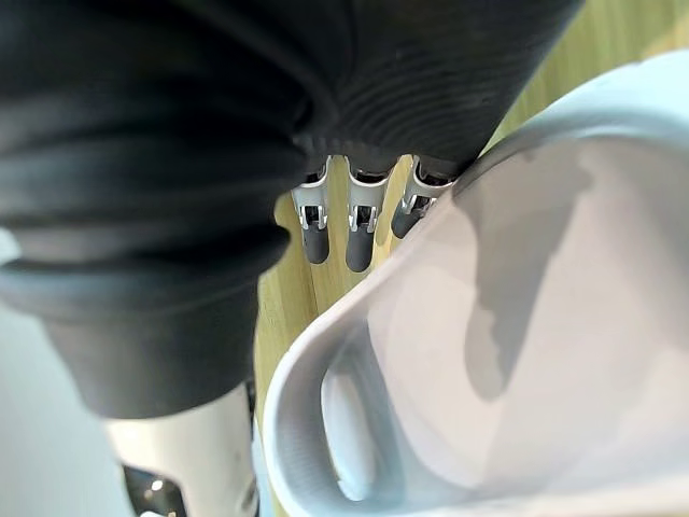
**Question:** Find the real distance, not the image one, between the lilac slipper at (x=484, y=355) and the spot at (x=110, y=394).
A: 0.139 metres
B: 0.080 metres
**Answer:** A

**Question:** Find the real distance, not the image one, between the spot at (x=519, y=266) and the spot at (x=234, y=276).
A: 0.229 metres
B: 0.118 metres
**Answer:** B

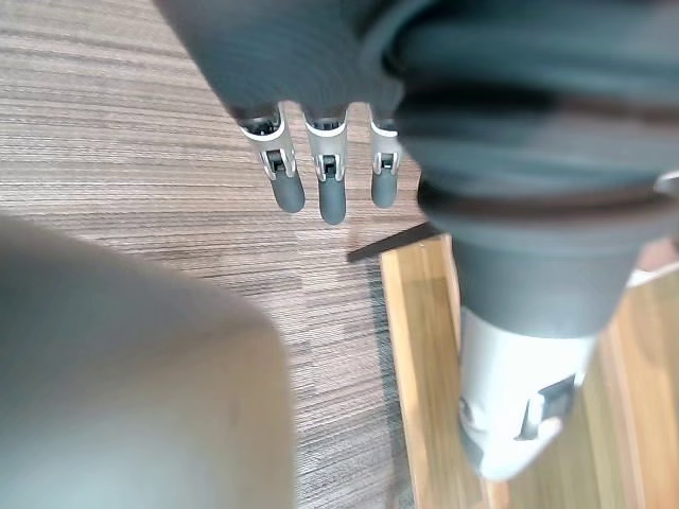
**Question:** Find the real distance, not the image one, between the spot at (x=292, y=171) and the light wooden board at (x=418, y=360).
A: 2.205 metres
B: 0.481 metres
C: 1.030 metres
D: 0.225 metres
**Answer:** B

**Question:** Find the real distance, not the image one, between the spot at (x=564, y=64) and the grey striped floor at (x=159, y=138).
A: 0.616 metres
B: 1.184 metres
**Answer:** A

